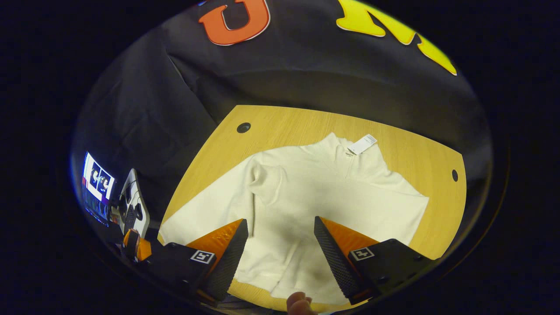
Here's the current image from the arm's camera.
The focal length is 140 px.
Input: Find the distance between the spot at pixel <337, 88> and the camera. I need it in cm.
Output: 35.1 centimetres.
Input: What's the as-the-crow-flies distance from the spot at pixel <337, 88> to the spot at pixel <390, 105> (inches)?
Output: 7.2 inches.
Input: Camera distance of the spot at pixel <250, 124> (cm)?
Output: 52.0 centimetres.
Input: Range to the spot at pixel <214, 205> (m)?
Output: 0.352 metres.
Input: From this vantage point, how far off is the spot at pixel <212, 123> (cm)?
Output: 72.7 centimetres.
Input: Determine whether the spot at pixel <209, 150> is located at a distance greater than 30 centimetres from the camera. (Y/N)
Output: Y.
